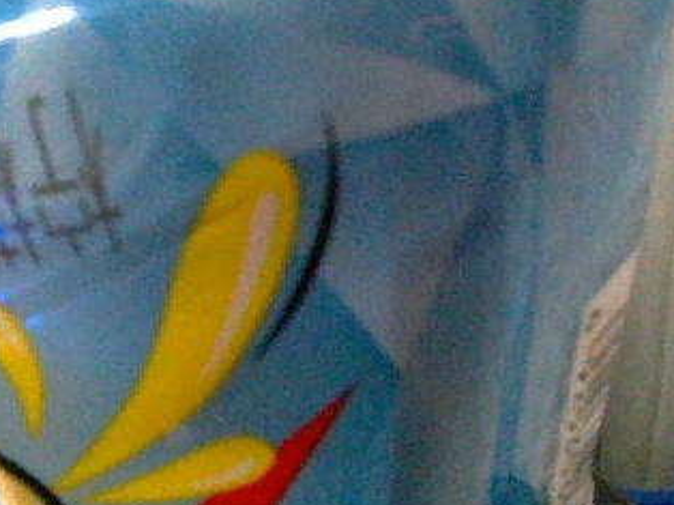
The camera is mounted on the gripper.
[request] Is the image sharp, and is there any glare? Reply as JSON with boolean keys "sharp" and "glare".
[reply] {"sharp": false, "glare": true}
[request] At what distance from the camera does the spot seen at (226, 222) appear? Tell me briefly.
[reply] Roughly 5.5 cm from the viewpoint.
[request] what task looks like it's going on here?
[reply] The task isn't clear, as the view is just a close-up of a shiny blue printed surface, possibly packaging being approached or handled.
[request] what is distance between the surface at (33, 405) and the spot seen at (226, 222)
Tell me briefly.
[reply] It comes to 1.9 cm.
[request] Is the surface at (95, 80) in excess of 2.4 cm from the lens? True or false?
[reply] true
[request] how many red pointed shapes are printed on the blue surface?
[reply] There is one red pointed shape in view.
